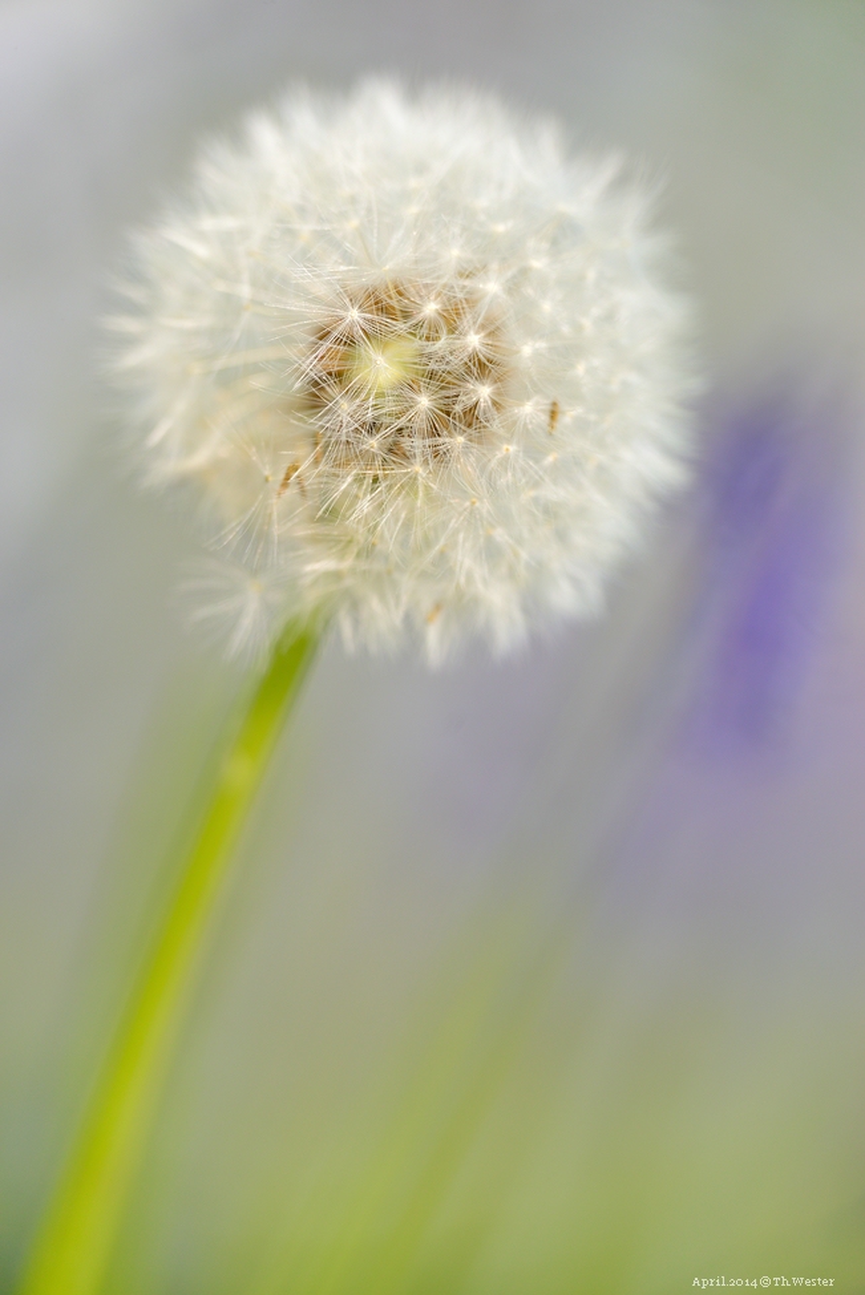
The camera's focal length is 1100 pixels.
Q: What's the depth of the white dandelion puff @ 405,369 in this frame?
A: 7.8 cm
